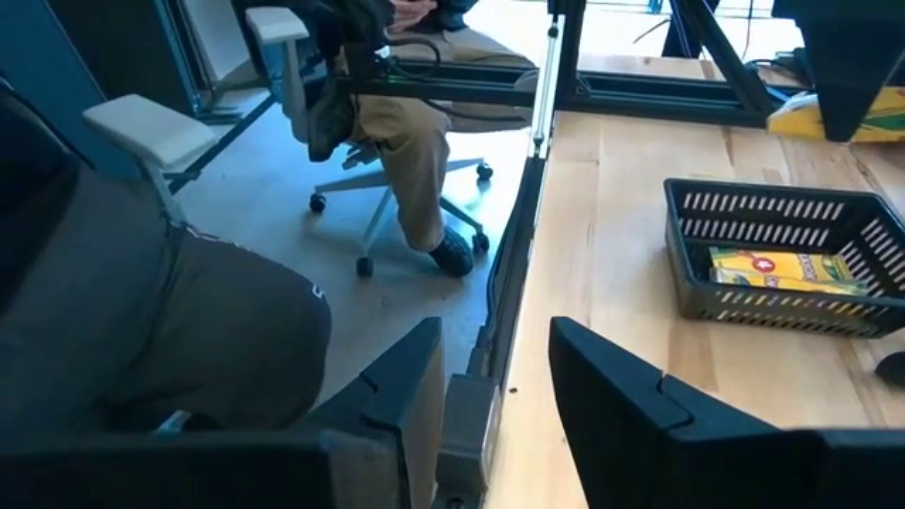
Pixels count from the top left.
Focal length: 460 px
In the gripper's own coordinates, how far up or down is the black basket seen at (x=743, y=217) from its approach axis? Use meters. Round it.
down 0.04 meters
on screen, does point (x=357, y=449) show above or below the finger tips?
below
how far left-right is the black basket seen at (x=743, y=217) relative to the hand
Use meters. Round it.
right 0.21 meters
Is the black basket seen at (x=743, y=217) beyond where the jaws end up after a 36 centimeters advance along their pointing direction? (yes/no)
no
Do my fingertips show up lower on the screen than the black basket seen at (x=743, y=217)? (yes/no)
yes
